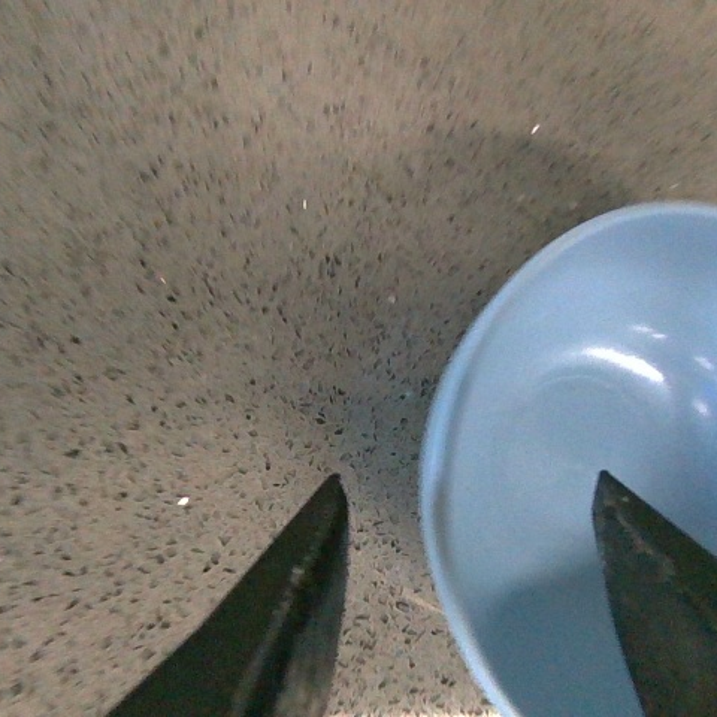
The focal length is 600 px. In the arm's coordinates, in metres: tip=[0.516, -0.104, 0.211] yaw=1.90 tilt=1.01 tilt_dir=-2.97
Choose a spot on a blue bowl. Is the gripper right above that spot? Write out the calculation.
Blue bowl: pixel (672, 350)
Going straight down, the gripper lands at: (354, 564)
Gap right in the picture ≈ 0.092 m
Gap up in the picture ≈ 0.066 m
Picture right, in the arm's axes = (cos(yaw), sin(yaw)) = (cos(1.90), sin(1.90)) = (-0.323, 0.946)
Picture up, in the arm's axes = (-sin(yaw), cos(yaw)) = (-0.946, -0.323)
Move = gap right * picture right + gap up * picture up = 0.092 * (-0.323, 0.946) + 0.066 * (-0.946, -0.323) = (-0.092, 0.066) m
Target = tip + move = (0.516, -0.104) + (-0.092, 0.066) = (0.424, -0.038) m
Length of the move = sqrt((-0.092)^2 + 0.066^2) = 0.113 m
Lined up (within 0.02 m)? 0.113 >= 0.02, so no
